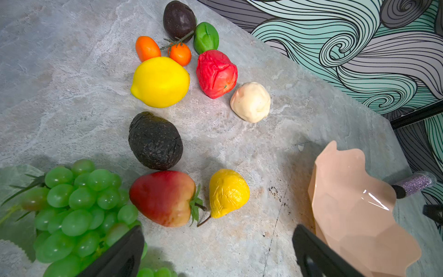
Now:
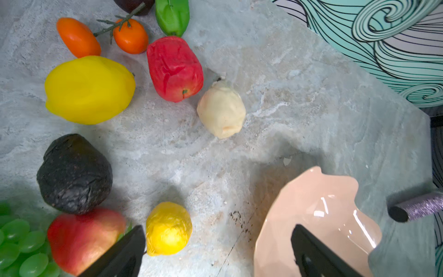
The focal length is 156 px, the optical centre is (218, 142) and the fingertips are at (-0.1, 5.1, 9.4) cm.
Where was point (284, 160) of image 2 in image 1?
[299, 147]
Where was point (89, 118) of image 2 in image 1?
[160, 102]
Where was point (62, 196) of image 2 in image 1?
[158, 145]
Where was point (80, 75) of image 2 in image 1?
[162, 67]
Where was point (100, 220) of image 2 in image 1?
[180, 174]
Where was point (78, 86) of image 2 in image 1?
[162, 73]
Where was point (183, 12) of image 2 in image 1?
[216, 39]
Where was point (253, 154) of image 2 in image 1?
[275, 141]
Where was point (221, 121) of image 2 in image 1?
[256, 103]
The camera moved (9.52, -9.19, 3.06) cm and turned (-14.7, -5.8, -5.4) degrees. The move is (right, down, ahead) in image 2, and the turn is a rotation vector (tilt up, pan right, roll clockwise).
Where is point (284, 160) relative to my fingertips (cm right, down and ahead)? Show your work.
In image 1: (299, 147)
Lens distortion: small
Without the rotation = (299, 147) rotated by (14.7, 5.8, 5.4) degrees = (323, 115)
Parallax in y = 115 - 160 = -45 px
Pixels from centre = 115 - 142 = -27 px
Depth = (focal length × move down - pixels from centre × move ahead) / parallax = (156 × (-9.19) - (-27) × 3.06) / (-45) = (-1433.64 - (-82.62)) / (-45) = -1351.02 / (-45) = 30.0 cm
Right of the camera ≈ 12.8 cm
Down from the camera ≈ 3.3 cm
Offset = (right, down, depth) - fingertips = (12.8, 3.3, 30.0) - (-0.1, 5.1, 9.4) = (12.9, -1.8, 20.6) cm
If I closed now, would that point be between the fingertips? no
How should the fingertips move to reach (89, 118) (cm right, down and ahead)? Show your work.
In image 1: (160, 102)
Lens distortion: small
Without the rotation = (160, 102) rotated by (14.7, 5.8, 5.4) degrees = (178, 52)
Parallax in x = 178 - 89 = 89 px
Pixels from centre = 178 - 218 = -40 px
Depth = (focal length × move right - pixels from centre × move ahead) / parallax = (156 × 9.52 - (-40) × 3.06) / 89 = (1485.12 - (-122.4)) / 89 = 1607.52 / 89 = 18.1 cm
Right of the camera ≈ -15.0 cm
Down from the camera ≈ -2.6 cm
Offset = (right, down, depth) - fingertips = (-15.0, -2.6, 18.1) - (-0.1, 5.1, 9.4) = (-14.9, -7.7, 8.7) cm
If I closed now, would that point be between the fingertips? no
